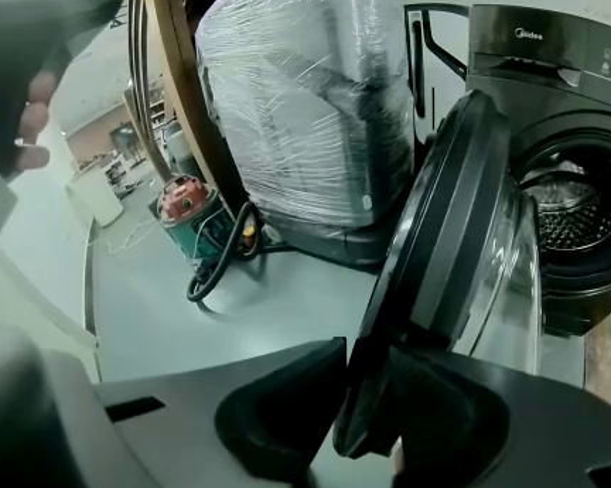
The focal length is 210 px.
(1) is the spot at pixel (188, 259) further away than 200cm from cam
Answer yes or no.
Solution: No.
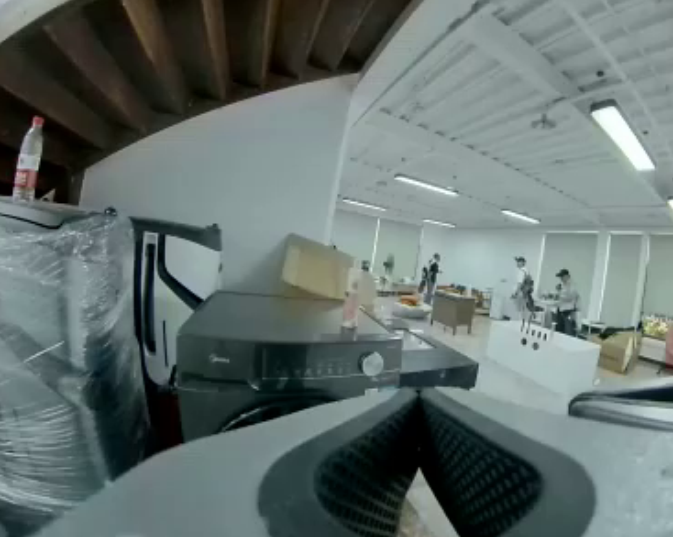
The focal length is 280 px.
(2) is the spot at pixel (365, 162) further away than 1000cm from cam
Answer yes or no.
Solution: No.
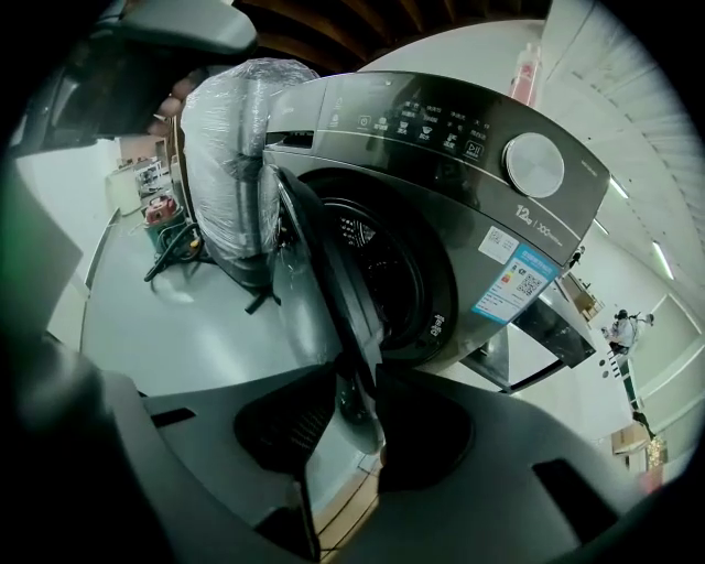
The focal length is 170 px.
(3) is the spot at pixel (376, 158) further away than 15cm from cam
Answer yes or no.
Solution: Yes.
